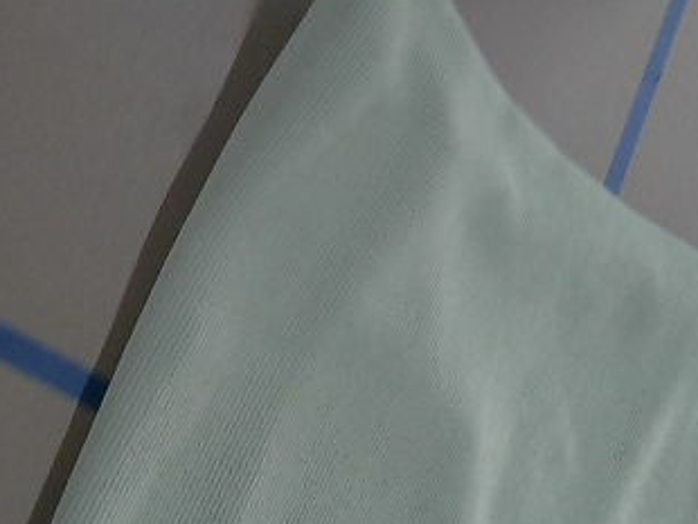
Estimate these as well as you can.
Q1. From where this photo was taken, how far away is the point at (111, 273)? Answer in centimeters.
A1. About 29.6 centimeters.

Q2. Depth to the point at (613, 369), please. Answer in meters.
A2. Maybe 0.440 meters.

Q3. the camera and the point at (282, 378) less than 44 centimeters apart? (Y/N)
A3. Y

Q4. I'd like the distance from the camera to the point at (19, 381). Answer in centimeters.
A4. Close to 27.7 centimeters.

